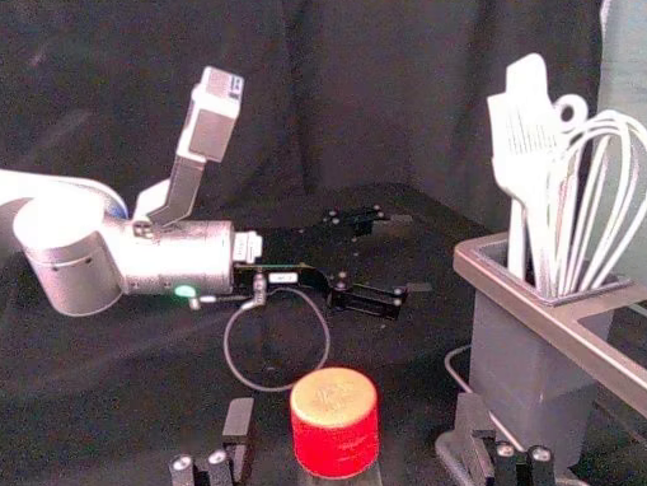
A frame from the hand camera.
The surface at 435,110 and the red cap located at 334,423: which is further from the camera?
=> The surface at 435,110.
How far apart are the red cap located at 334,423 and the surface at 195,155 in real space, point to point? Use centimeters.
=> About 19.6 cm.
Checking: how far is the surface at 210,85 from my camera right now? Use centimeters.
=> About 28.2 cm.
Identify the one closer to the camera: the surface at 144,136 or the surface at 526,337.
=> The surface at 526,337.
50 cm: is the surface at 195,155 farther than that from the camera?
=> No.
